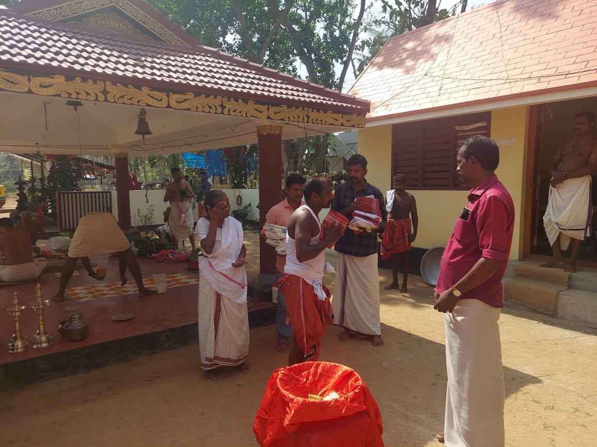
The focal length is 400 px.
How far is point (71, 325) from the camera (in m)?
3.96
